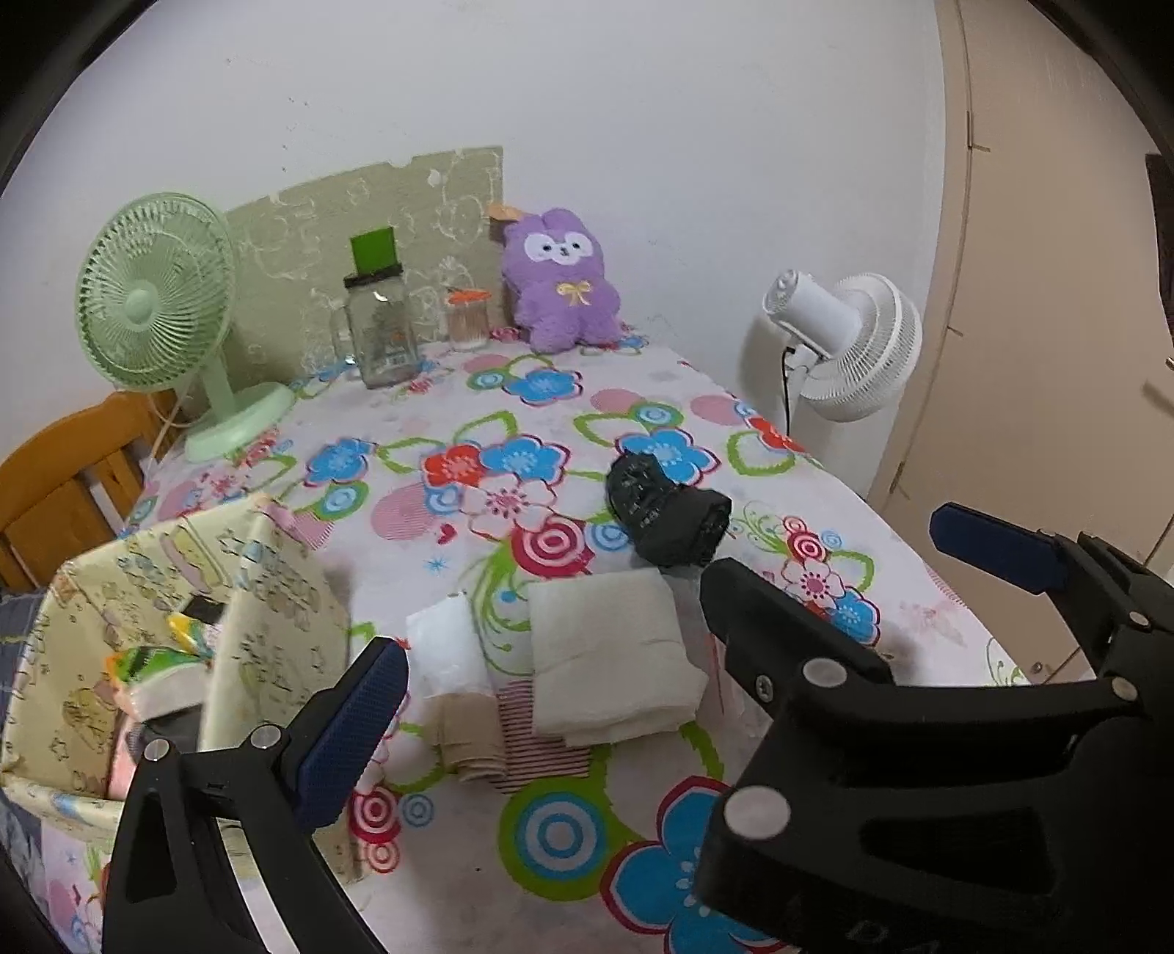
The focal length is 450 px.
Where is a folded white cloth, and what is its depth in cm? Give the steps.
Pixel: (610, 661)
Endpoints: (533, 669), (685, 647)
Apparent size = √((685 − 533)² + (669 − 647)²) = 154 px
Physical size ≈ 6.8 cm
Distance from the camera = focal length × physical size / apparent size = 450 × 6.8 / 154 = 19.9 cm
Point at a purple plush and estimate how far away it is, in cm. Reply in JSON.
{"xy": [560, 279], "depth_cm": 49.2}
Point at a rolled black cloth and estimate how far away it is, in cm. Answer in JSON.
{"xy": [668, 514], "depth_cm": 24.0}
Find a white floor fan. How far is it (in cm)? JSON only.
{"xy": [852, 346], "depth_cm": 60.9}
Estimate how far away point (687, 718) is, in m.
0.17
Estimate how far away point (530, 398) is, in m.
0.43
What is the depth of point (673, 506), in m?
0.24
